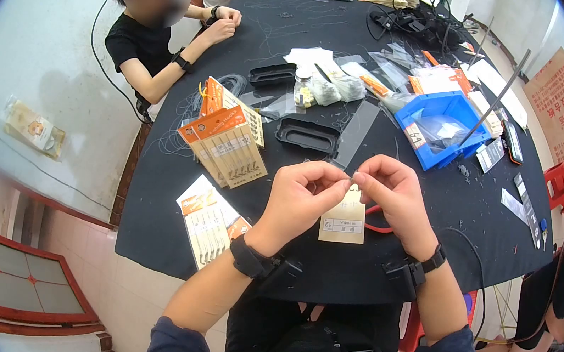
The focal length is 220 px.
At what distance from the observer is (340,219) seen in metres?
0.325

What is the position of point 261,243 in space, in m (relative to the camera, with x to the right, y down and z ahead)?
(-0.024, 0.080, 0.251)

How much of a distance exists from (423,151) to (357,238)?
19.7cm

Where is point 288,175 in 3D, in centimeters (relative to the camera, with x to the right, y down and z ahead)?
(0.8, 0.0, 24.8)

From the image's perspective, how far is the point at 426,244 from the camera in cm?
21.9

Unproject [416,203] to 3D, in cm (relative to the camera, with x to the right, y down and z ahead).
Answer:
(16.3, 3.3, 22.7)

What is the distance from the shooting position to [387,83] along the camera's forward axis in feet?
1.433

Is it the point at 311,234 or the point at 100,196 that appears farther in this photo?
the point at 100,196

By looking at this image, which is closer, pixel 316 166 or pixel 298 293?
pixel 316 166

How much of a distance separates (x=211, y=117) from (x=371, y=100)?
33.3 centimetres

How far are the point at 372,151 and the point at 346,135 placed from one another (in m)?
0.057

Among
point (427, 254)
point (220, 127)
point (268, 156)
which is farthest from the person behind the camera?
point (268, 156)

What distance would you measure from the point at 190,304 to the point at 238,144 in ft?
0.804

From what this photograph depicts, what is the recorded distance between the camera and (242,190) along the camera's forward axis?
0.369 metres

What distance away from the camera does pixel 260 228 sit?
0.255 metres

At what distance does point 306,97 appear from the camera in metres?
0.415

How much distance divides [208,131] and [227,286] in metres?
0.211

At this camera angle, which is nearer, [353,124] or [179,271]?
[179,271]

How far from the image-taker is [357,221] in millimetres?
318

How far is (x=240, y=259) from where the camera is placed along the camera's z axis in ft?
0.815

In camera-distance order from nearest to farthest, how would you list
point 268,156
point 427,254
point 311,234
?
point 427,254 → point 311,234 → point 268,156

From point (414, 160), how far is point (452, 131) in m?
0.102

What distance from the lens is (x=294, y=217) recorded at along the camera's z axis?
0.243 meters
